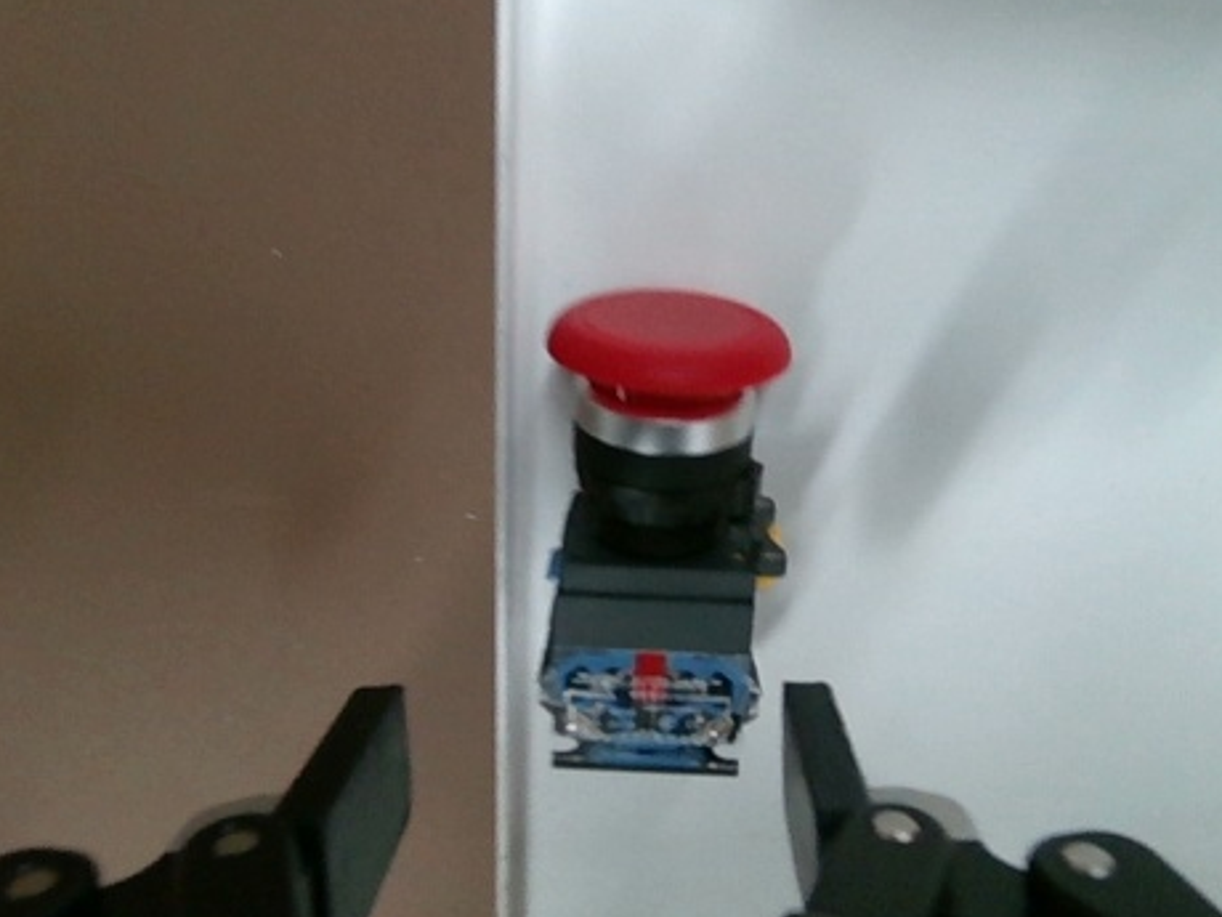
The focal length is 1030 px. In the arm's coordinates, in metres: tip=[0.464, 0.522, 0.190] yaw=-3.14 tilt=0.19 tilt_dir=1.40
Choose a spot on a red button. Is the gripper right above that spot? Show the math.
Red button: pixel (662, 509)
Where the gripper would land: (617, 535)
Gap right in the picture ≈ 0.011 m
Gap up in the picture ≈ 0.007 m
Picture right, in the arm's axes = (cos(yaw), sin(yaw)) = (cos(-3.14), sin(-3.14)) = (-1.000, -0.002)
Picture up, in the arm's axes = (-sin(yaw), cos(yaw)) = (0.002, -1.000)
Move = gap right × picture right + gap up × picture up = 0.011 × (-1.000, -0.002) + 0.007 × (0.002, -1.000) = (-0.011, -0.007) m
Goal = tip + move = (0.464, 0.522) + (-0.011, -0.007) = (0.453, 0.515) m
Length of the move = √((-0.011)² + (-0.007)²) = 0.013 m
Lined up (within 0.02 m)? 0.013 < 0.02, so yes
